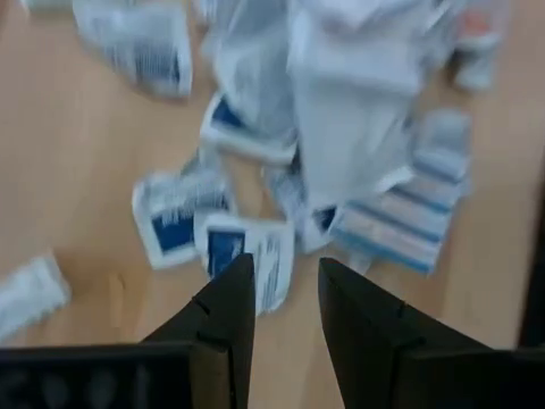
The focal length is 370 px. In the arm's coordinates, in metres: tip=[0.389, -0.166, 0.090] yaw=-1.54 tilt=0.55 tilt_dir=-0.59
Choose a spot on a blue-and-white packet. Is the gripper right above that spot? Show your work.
Blue-and-white packet: at (274, 252)
Spot straight below the gripper: (226, 260)
Error right in the image ≈ 0.022 m
Error up in the image ≈ 0.003 m
Image right, in the arm's axes = (cos(yaw), sin(yaw)) = (cos(-1.54), sin(-1.54)) = (0.031, -1.000)
Image up, in the arm's axes = (-sin(yaw), cos(yaw)) = (1.000, 0.031)
Move = error right × image right + error up × image up = 0.022 × (0.031, -1.000) + 0.003 × (1.000, 0.031) = (0.004, -0.022) m
Goal = tip + move = (0.389, -0.166) + (0.004, -0.022) = (0.393, -0.188) m
Distance to move = √(0.004² + (-0.022)²) = 0.022 m
Lined up (within 0.02 m)? 0.022 ≥ 0.02, so no
